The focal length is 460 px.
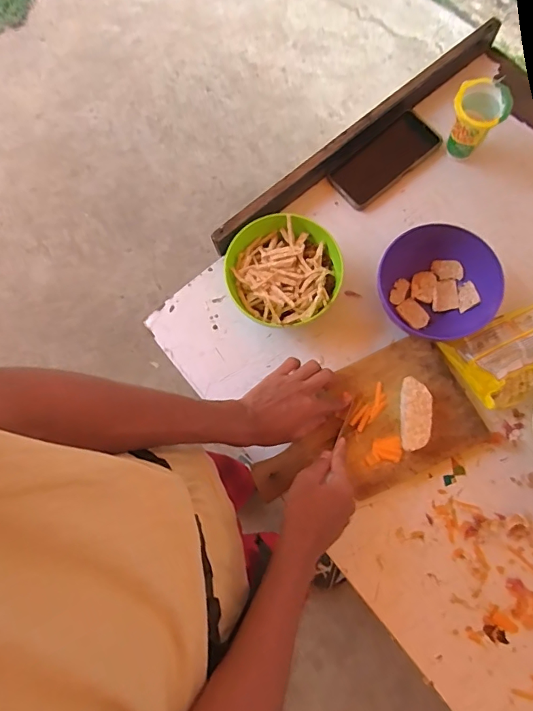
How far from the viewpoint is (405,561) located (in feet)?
1.88

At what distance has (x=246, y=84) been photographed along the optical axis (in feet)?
5.45

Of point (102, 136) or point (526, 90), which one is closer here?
point (526, 90)

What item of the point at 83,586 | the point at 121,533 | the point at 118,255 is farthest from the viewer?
the point at 118,255

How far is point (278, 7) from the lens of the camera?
1684mm

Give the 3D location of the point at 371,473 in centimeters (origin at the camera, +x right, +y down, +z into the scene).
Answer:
(13.5, 15.1, 58.5)

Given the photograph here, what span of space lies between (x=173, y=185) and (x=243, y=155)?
262 millimetres

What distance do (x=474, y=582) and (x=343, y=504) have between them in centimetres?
21.3

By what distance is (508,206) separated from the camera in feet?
2.21

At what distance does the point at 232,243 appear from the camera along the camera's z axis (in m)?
0.59

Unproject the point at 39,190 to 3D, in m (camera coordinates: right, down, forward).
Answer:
(-0.780, -0.567, 1.572)

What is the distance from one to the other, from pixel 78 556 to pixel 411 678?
126.5cm

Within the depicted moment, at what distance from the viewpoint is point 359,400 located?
609 millimetres

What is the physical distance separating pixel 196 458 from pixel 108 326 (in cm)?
111.8

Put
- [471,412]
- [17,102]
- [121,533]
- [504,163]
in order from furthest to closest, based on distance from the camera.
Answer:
[17,102], [504,163], [471,412], [121,533]

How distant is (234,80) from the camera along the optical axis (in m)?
1.66

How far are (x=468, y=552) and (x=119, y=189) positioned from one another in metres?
1.53

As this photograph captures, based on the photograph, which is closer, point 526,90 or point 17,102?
point 526,90

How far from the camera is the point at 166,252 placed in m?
1.49

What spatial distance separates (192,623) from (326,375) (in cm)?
31.3

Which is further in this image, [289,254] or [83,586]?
[289,254]

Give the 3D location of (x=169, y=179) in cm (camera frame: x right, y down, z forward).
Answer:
(-33.3, -60.5, 157.3)

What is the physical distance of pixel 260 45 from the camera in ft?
5.61
